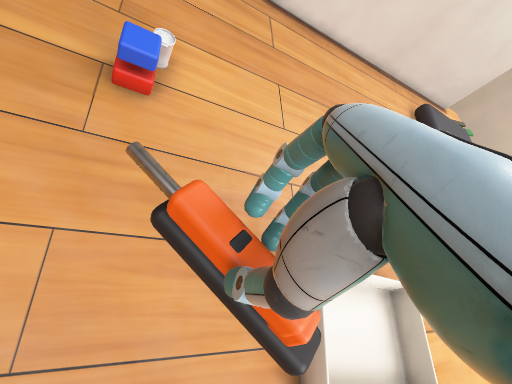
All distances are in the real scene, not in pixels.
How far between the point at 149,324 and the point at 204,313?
0.208ft

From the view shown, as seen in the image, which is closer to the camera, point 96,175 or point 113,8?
point 96,175

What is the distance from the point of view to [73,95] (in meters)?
0.357

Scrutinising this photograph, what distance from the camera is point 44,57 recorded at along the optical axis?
35.9cm

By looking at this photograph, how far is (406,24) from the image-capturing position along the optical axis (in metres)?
0.849

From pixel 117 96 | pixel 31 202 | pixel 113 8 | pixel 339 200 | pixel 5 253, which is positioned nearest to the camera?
pixel 339 200

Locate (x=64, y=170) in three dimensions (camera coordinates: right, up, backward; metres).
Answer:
(-0.224, 0.025, -0.314)

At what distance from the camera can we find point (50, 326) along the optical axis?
25.2cm

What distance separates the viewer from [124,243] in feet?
1.029

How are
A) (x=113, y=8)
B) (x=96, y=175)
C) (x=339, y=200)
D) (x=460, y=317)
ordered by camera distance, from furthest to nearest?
(x=113, y=8) → (x=96, y=175) → (x=339, y=200) → (x=460, y=317)

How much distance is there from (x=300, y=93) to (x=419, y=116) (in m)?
0.556

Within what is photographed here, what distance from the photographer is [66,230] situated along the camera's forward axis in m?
0.290

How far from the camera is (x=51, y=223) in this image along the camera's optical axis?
0.286 metres

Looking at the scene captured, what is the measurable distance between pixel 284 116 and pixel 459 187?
54.0 cm

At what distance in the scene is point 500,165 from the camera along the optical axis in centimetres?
6.5

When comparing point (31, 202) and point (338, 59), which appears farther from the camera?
point (338, 59)

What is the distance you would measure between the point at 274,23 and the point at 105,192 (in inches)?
25.85

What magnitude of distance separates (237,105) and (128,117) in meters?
0.205

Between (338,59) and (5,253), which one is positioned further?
(338,59)

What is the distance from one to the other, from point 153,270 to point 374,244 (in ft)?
0.960

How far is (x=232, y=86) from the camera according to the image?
1.743 feet

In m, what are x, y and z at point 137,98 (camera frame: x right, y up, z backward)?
(-0.180, 0.142, -0.406)

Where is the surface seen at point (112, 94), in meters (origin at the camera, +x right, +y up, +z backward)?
(-0.207, 0.141, -0.388)
